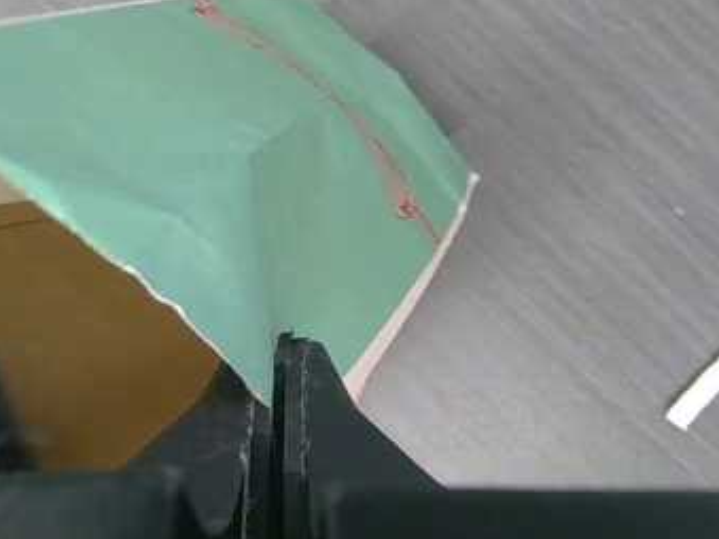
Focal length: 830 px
For this image, is the spot at (x=592, y=9) less than 80 cm away from the camera?
=> Yes.
Camera-to-spot at (x=512, y=319) range (cm)? Number only.
=> 42.2
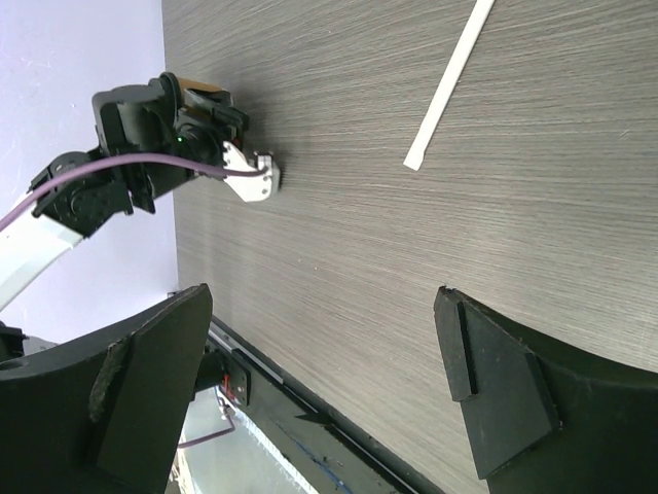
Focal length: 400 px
For this image, is the spot at (x=191, y=133) less than 80 cm away from the camera?
=> Yes.
Camera-to-spot at (x=549, y=434) range (cm)? Number only.
=> 7.4
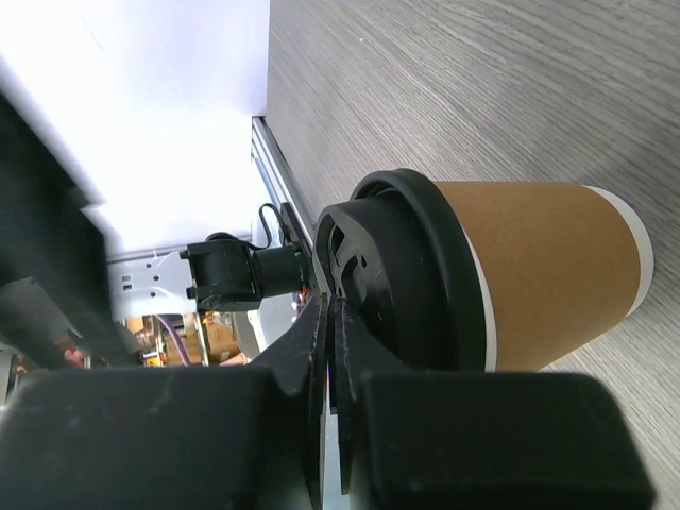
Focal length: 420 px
For this image, is the spot at (x=488, y=311) less than 4 cm away from the camera?
=> No.
Camera-to-spot at (x=368, y=113) range (cm)? Number only.
=> 33.5
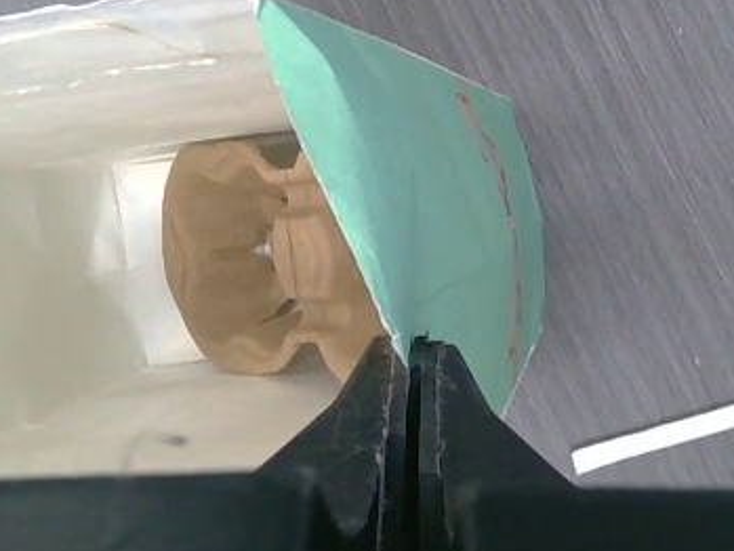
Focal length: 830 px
For this image, is the spot at (x=655, y=396) less than 80 cm away from the camera?
=> Yes.
Camera-to-spot at (x=705, y=322) range (cm)? Number only.
=> 41.8
